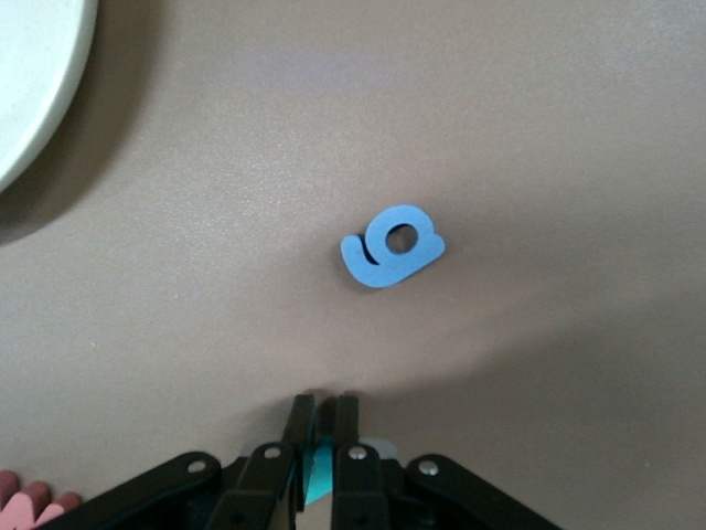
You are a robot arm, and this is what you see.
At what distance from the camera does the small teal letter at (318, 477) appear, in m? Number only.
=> 0.152
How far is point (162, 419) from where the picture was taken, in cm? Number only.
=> 16.7
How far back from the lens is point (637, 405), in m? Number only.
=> 0.156
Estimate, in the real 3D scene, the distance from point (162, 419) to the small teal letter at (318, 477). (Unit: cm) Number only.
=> 6.6
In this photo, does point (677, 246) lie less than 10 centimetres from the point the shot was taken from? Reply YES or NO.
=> NO.
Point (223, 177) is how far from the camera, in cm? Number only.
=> 15.8
